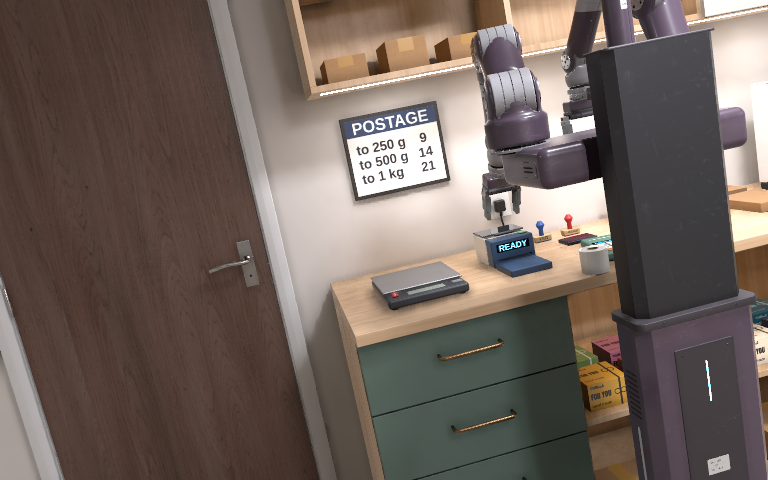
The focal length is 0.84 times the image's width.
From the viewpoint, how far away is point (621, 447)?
226.9 cm

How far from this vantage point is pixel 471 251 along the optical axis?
2.185m

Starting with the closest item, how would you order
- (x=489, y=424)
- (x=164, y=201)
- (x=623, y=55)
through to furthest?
(x=623, y=55), (x=489, y=424), (x=164, y=201)

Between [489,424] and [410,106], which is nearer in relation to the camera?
[489,424]

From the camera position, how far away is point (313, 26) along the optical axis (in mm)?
2008

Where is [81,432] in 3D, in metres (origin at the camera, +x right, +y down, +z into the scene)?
(-0.962, 0.612, 2.065)

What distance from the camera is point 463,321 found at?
5.282ft

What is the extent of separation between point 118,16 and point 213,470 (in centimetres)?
146.2

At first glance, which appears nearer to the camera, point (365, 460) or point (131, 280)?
point (131, 280)

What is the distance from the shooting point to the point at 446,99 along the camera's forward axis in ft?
6.969

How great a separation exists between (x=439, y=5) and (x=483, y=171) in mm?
551

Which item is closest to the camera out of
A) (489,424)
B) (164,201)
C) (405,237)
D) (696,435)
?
(696,435)

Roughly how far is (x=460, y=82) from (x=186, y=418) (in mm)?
1416

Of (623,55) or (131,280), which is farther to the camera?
(131,280)

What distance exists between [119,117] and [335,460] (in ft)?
4.323

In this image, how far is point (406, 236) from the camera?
216.3cm

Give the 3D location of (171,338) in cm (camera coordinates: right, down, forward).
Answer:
(-67.9, 31.5, 207.5)

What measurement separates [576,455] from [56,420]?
62.03 inches

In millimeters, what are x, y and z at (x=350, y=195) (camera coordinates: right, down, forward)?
(-109, -145, 2112)

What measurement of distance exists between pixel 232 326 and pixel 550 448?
3.428 feet

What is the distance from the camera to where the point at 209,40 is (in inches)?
77.69

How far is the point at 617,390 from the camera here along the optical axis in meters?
1.787

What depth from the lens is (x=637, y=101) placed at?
1135 millimetres
